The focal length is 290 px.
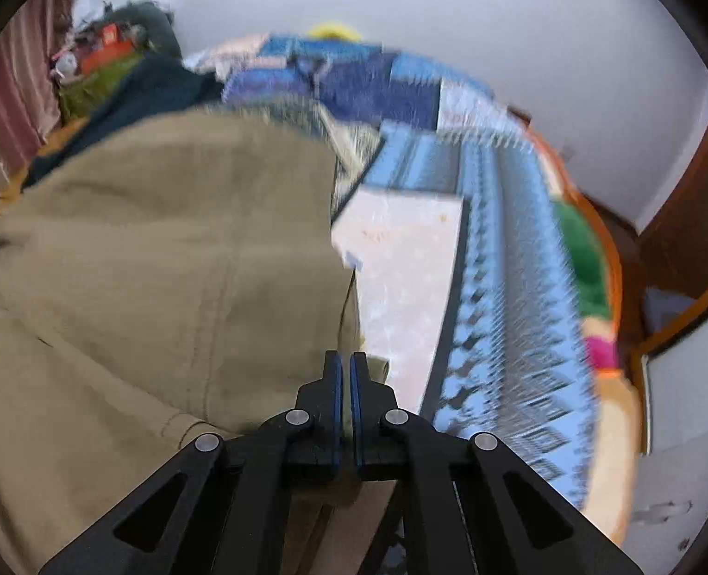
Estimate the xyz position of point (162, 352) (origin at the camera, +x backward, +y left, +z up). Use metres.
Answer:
(-0.110, 0.090, -0.030)

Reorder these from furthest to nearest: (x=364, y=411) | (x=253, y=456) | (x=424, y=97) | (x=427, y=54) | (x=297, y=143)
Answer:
1. (x=427, y=54)
2. (x=424, y=97)
3. (x=297, y=143)
4. (x=364, y=411)
5. (x=253, y=456)

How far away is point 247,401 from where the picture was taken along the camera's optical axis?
110mm

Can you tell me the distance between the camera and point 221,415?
0.339 ft

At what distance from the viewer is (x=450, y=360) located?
5.22 inches

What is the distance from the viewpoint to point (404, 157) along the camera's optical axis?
278 millimetres

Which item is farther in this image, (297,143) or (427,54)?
(427,54)

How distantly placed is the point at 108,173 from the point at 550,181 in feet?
1.355

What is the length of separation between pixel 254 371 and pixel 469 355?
0.103 m

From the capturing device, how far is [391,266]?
0.612 feet

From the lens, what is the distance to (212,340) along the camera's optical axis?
119 mm

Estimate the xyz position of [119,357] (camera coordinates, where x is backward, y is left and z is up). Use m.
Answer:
(-0.102, 0.114, -0.034)

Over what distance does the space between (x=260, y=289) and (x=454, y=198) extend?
0.178 meters

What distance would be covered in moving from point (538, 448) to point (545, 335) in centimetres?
6.4

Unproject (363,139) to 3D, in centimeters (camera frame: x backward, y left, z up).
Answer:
(-29.3, -1.2, 16.7)

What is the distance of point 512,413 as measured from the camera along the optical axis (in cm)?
10.7

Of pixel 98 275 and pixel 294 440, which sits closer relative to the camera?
pixel 294 440

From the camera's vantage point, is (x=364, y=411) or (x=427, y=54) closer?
(x=364, y=411)

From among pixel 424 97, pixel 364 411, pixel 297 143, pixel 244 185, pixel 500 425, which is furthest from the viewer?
pixel 424 97

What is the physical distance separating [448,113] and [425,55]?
3.359ft

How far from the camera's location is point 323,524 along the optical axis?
0.286ft

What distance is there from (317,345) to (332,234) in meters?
0.103

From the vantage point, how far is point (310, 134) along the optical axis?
25.4 centimetres
